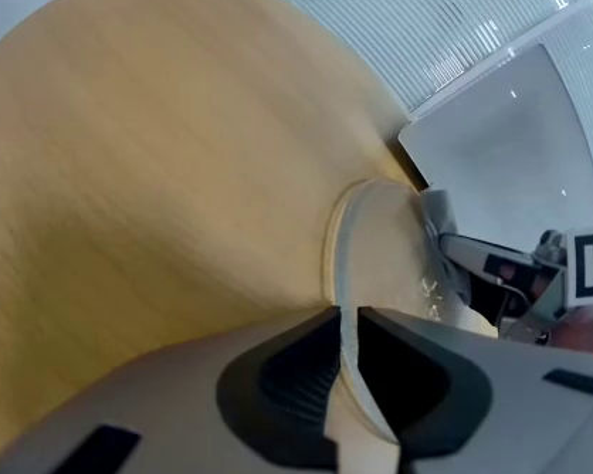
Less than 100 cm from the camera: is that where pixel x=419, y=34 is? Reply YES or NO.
YES
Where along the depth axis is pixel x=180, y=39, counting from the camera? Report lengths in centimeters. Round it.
about 12 cm
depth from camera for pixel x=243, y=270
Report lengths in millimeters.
about 101 mm
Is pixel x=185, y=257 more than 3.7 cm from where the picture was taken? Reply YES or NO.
YES
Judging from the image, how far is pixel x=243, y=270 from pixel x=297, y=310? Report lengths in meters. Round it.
about 0.03 m
